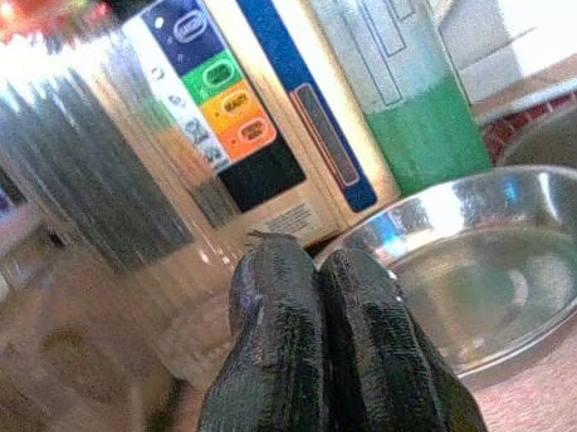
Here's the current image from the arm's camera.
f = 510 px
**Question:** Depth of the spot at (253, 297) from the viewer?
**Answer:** 78 mm.

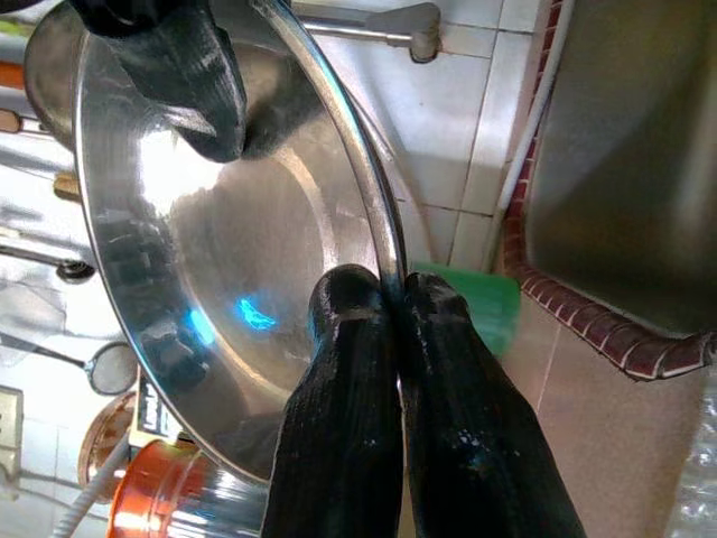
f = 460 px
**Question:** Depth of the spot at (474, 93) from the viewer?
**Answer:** 485 mm.

